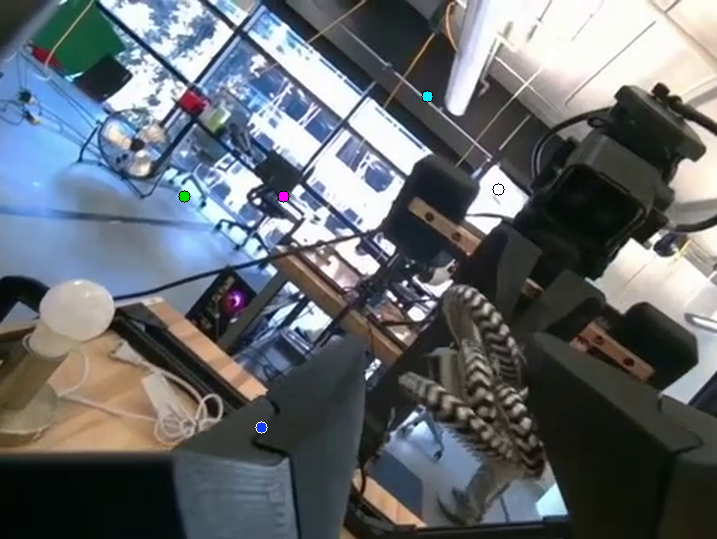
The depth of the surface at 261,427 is 7 centimetres.
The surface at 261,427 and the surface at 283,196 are 447 centimetres apart.
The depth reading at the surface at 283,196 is 444 centimetres.
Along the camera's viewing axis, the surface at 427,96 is 459 centimetres out.
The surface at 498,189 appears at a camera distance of 453 centimetres.
